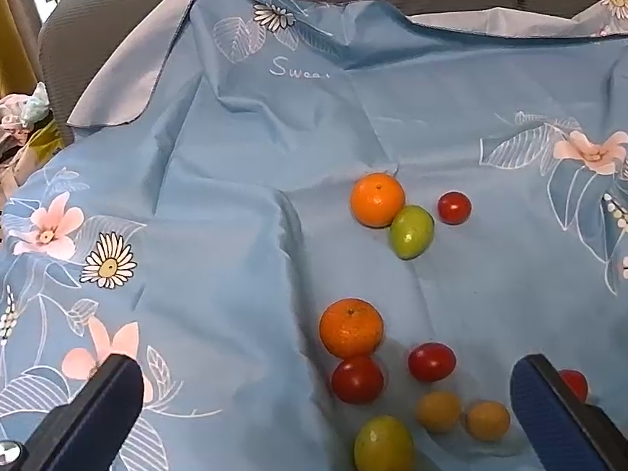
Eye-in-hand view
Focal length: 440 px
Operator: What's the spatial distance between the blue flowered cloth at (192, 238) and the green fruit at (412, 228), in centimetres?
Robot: 18.4 centimetres.
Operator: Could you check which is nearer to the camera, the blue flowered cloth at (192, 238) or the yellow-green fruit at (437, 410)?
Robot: The yellow-green fruit.
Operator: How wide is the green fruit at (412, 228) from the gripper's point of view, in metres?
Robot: 0.041 metres.
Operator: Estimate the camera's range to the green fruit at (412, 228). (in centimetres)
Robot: 33.7 centimetres.
